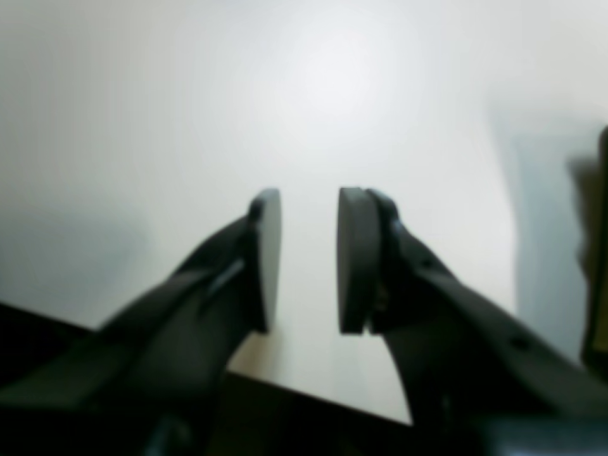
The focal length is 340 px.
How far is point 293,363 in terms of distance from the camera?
0.556ft

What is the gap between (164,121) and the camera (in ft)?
0.542

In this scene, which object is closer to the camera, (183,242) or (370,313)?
(370,313)

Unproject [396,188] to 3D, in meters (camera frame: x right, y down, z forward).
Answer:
(0.050, -0.021, 0.184)

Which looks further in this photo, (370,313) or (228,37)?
(228,37)

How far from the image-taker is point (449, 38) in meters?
0.198

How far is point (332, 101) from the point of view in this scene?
0.597ft

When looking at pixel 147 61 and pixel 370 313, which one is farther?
pixel 147 61

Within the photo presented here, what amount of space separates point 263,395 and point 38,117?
163 millimetres

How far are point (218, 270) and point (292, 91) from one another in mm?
127

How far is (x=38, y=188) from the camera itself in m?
0.153

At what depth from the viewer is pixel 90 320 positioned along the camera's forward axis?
15.3 centimetres

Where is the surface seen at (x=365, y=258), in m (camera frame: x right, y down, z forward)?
(0.016, 0.008, 0.089)

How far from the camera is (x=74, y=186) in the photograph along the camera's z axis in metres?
0.156

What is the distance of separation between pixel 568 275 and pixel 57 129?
0.278 m

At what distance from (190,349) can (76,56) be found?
158mm

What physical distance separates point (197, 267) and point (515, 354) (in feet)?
0.219

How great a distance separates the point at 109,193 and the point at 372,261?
12.9 cm

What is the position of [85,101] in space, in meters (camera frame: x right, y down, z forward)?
(-0.099, -0.058, 0.159)

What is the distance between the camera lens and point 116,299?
15.6 cm

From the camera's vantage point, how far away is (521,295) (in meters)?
0.191
